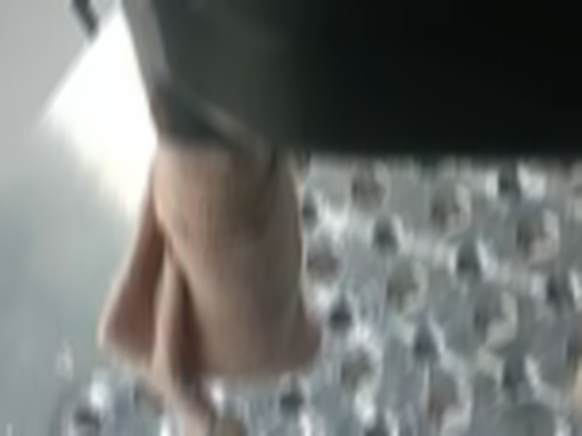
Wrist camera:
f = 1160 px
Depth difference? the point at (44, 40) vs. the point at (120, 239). Approximately 1116 millimetres.
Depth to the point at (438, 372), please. Approximately 221 millimetres.
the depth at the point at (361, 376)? Approximately 227 millimetres.
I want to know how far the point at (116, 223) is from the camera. Approximately 269 millimetres.
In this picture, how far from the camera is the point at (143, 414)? Approximately 239 millimetres.
